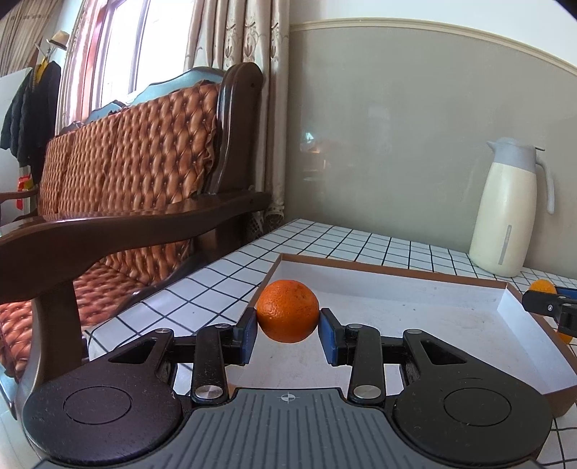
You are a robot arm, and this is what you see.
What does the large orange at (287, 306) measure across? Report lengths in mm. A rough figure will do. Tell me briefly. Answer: Measured across, the large orange at (287, 306) comes to 32mm.
